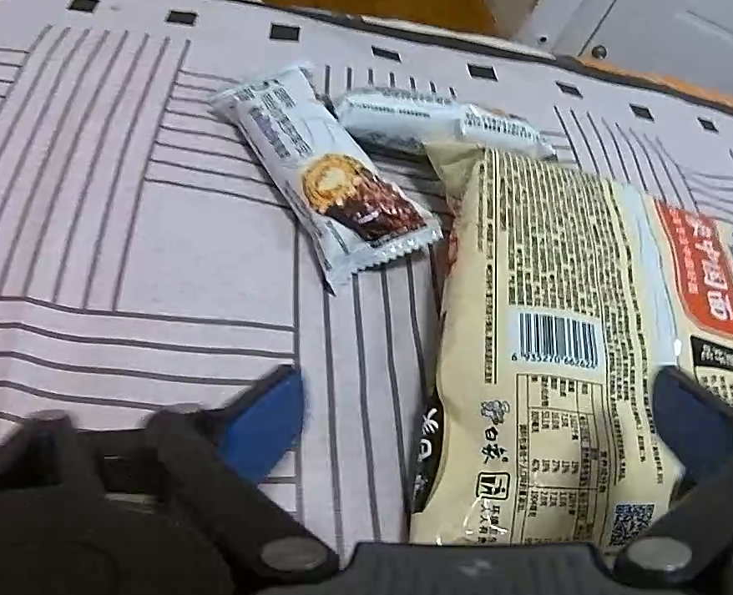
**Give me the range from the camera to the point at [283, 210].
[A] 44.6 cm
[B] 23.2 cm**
B

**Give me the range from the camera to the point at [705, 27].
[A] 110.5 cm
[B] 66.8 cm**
A

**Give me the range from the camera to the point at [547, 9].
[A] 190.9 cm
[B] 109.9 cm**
B

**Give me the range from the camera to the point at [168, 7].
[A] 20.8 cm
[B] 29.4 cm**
B

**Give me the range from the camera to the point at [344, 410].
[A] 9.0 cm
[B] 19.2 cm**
B

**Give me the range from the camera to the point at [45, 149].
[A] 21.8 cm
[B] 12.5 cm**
A

